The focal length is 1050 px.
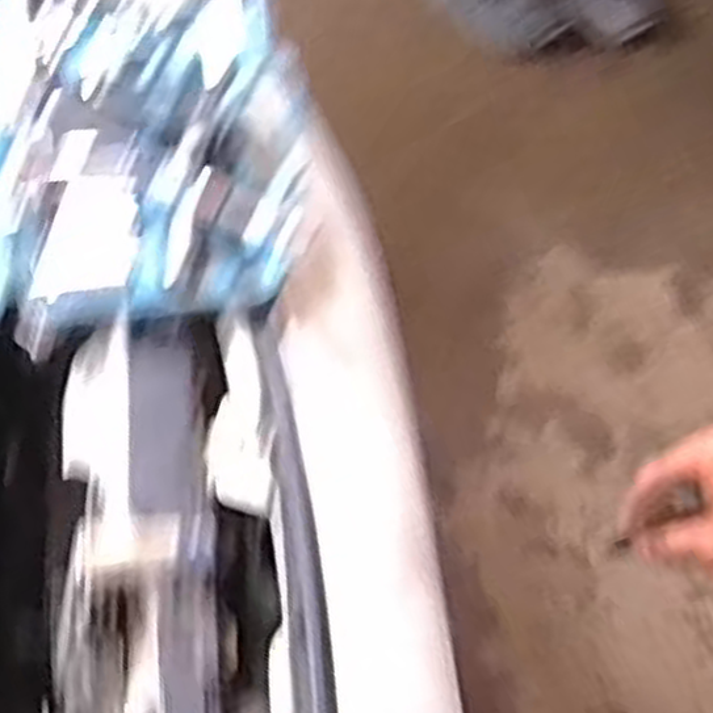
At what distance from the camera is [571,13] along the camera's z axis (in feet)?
6.537

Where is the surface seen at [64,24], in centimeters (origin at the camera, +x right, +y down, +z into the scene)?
(-20.9, -23.9, 72.6)

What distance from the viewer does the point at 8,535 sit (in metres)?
0.921

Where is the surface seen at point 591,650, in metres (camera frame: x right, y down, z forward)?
(0.290, 0.377, 1.439)

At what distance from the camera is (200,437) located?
674 millimetres

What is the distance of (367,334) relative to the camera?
0.776 metres

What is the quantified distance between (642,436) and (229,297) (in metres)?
1.074

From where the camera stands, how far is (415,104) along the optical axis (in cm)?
194.7

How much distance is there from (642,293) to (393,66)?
617 millimetres

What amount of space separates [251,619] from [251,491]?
7.9 cm

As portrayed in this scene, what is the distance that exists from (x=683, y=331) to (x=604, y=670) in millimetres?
556

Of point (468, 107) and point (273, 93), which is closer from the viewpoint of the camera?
point (273, 93)

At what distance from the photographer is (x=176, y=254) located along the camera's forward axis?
689 mm

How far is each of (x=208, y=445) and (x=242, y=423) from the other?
26mm

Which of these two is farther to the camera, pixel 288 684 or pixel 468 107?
pixel 468 107

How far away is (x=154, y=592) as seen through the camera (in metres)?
0.622

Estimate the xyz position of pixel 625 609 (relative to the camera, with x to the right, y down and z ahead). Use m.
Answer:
(0.340, 0.332, 1.480)

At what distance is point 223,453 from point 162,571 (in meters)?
0.085

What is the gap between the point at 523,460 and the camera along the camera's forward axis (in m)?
1.595

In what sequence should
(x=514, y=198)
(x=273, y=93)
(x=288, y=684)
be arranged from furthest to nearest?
(x=514, y=198) > (x=273, y=93) > (x=288, y=684)

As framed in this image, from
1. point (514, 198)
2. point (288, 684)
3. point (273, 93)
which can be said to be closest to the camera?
point (288, 684)

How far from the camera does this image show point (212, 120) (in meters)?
0.721

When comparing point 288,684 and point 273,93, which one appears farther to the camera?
point 273,93
